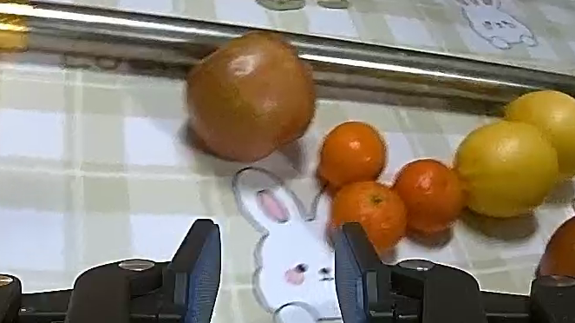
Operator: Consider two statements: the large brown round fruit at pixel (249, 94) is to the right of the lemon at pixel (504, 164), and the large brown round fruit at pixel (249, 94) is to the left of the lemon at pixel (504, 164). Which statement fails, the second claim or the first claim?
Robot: The first claim
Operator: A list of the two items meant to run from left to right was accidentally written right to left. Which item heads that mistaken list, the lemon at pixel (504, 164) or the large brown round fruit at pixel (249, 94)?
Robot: The lemon
